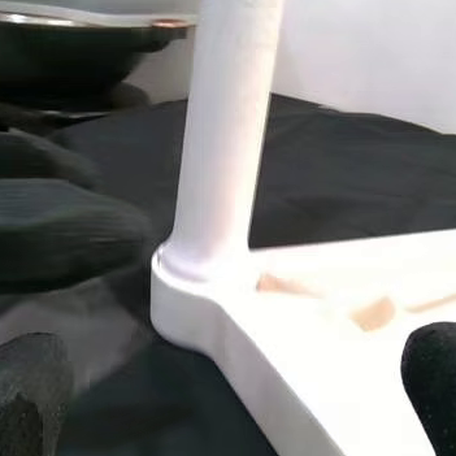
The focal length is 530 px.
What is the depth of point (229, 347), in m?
0.225
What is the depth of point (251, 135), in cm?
20.8
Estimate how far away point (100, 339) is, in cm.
23.6
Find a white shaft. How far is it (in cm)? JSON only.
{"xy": [238, 31], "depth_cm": 18.4}
